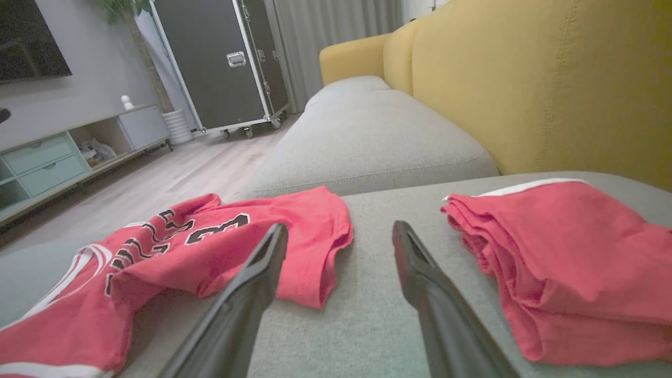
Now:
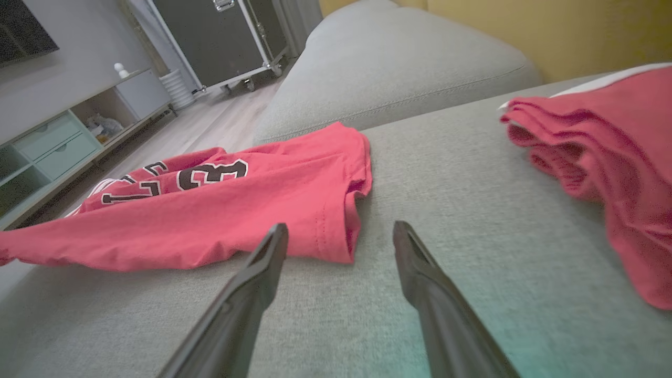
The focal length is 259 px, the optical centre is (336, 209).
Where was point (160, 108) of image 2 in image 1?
[157, 142]
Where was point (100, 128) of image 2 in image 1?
[92, 152]
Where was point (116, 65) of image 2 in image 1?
[123, 97]
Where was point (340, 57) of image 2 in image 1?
[333, 127]
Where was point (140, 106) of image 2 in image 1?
[138, 137]
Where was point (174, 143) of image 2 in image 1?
[164, 176]
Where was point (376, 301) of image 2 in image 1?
[333, 342]
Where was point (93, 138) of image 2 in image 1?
[84, 161]
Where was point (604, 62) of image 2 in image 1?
[544, 161]
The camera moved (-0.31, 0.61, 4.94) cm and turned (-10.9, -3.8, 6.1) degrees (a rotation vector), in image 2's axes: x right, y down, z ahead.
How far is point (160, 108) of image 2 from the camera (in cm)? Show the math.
Match in image 1: (157, 142)
Lens distortion: small
Corrected for the turn = (157, 142) rotated by (10.9, 3.8, -6.1) degrees = (163, 110)
Disparity in x = 163 - 160 = 3 px, too small to triangulate
Estimated depth: about 238.8 cm
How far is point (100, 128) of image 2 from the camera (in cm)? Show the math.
Match in image 1: (92, 152)
Lens distortion: too large to triangulate
Estimated depth: about 198.1 cm
